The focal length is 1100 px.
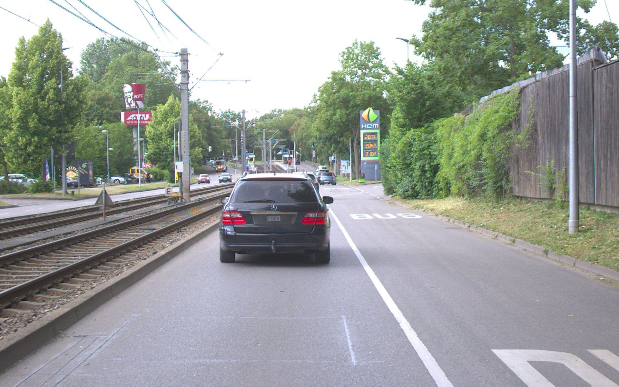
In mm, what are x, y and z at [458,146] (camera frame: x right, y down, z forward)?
(5357, -1521, 39038)

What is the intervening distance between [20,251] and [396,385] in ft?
45.4

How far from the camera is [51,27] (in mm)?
76155

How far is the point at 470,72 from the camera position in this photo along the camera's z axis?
48.0 metres

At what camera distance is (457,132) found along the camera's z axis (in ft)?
145

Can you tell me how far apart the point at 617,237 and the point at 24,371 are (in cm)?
1347

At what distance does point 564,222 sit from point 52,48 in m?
58.7

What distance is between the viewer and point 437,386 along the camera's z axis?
7.74 m

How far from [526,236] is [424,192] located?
26.9 metres

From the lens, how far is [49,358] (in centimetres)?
895

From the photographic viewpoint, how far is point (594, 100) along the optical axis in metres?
23.8

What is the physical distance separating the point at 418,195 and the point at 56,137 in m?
32.7

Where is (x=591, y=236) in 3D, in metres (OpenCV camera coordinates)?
(5.26, 0.87, 20.47)

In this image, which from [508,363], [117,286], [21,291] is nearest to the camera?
[508,363]

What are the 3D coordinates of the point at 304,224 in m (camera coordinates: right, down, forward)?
(-0.05, 0.53, 16.51)

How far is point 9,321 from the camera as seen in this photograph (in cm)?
1068

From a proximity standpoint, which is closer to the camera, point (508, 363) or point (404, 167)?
point (508, 363)

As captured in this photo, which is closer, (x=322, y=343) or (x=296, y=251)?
(x=322, y=343)

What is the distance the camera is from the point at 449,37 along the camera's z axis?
51271 mm

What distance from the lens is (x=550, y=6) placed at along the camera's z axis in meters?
47.9

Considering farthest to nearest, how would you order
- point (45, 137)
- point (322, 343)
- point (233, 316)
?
point (45, 137), point (233, 316), point (322, 343)

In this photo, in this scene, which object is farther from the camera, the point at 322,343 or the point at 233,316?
the point at 233,316

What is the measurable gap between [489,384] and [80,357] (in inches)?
128
